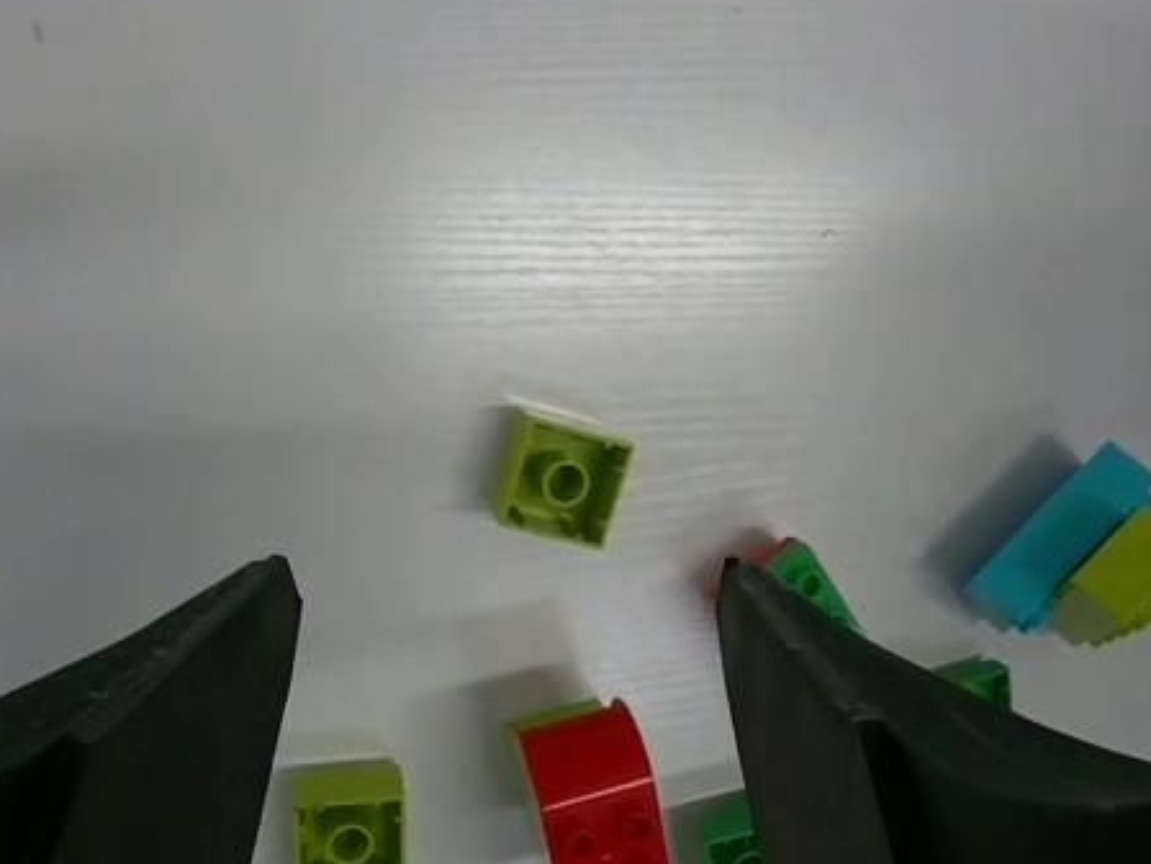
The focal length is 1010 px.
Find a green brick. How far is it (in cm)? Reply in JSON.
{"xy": [348, 803], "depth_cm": 28.4}
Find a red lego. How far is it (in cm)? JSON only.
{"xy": [587, 762], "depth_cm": 26.7}
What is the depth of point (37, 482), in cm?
26.9
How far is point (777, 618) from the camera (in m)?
0.118
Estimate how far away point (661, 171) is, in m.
0.292
